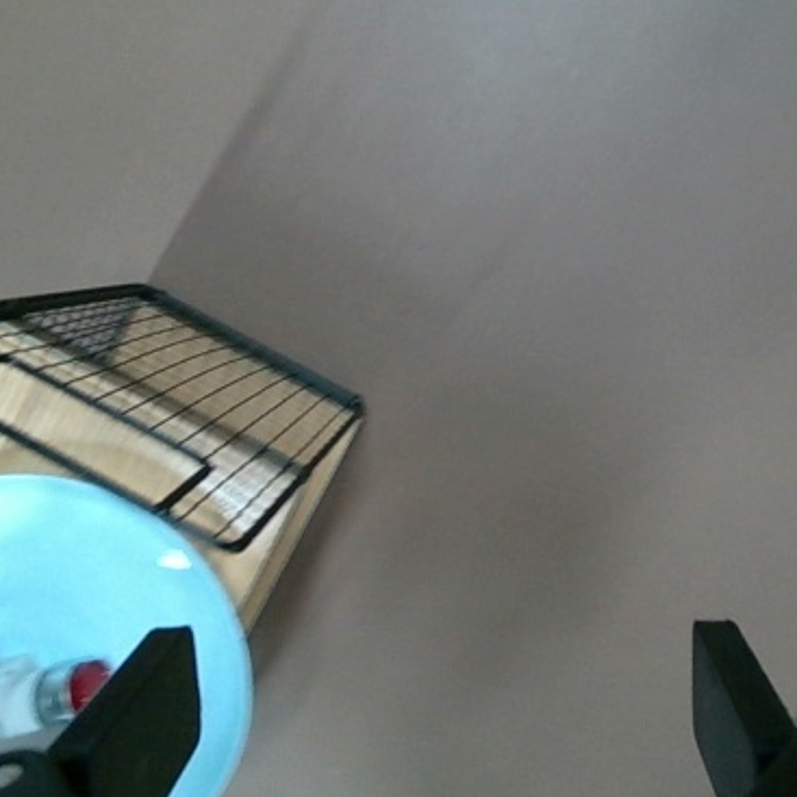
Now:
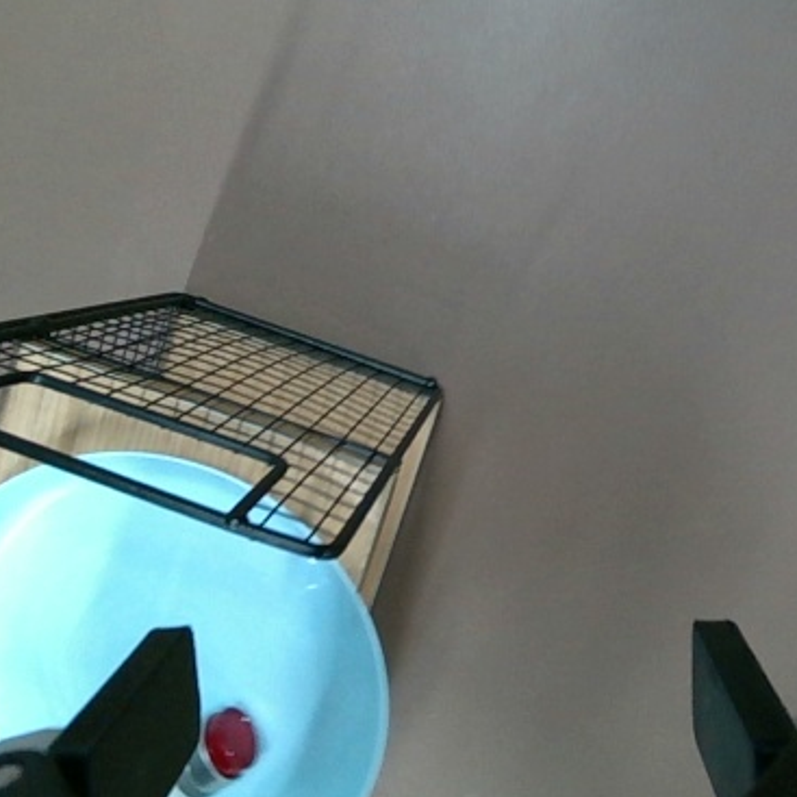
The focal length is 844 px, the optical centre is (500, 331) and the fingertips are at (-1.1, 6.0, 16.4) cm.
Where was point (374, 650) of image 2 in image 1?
[242, 649]
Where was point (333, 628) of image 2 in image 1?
[214, 628]
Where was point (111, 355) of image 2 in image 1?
[75, 342]
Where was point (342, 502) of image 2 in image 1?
[253, 505]
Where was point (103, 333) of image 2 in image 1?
[69, 319]
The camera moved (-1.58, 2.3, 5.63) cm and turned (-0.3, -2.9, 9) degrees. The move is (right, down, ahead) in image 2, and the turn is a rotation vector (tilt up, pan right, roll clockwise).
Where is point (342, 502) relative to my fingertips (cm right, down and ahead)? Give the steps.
In image 1: (253, 505)
Lens distortion: small
Without the rotation = (253, 505) rotated by (0.3, 2.9, -9) degrees = (328, 531)
Disparity in y = 531 − 502 = 29 px
Pixels from centre = 531 − 331 = 200 px
Depth = (focal length × move down − pixels from centre × move ahead) ÷ disparity = (844 × 2.3 − 200 × 5.63) ÷ 29 = (1941.2 − 1126) ÷ 29 = 815.2 ÷ 29 = 28.1 cm
Right of the camera = (x − centre x) × depth ÷ focal length = (342 − 500) × 28.1 ÷ 844 = -5.3 cm
Down from the camera = (y − centre y) × depth ÷ focal length = (502 − 331) × 28.1 ÷ 844 = 5.7 cm
From the fingertips = (right, down, depth) − fingertips = (-5.3, 5.7, 28.1) − (-1.1, 6.0, 16.4) = (-4.2, -0.3, 11.7) cm
Between the fingers? no
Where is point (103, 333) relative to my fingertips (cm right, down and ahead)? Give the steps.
In image 1: (69, 319)
Lens distortion: small
Without the rotation = (69, 319) rotated by (0.3, 2.9, -9) degrees = (124, 378)
Disparity in y = 378 − 333 = 45 px
Pixels from centre = 378 − 331 = 47 px
Depth = (focal length × move down − pixels from centre × move ahead) ÷ disparity = (844 × 2.3 − 47 × 5.63) ÷ 45 = (1941.2 − 264.61) ÷ 45 = 1676.59 ÷ 45 = 37.3 cm
Right of the camera ≈ -17.7 cm
Down from the camera ≈ 0.1 cm
From the fingertips = (right, down, depth) − fingertips = (-17.7, 0.1, 37.3) − (-1.1, 6.0, 16.4) = (-16.6, -5.9, 20.9) cm
Between the fingers? no
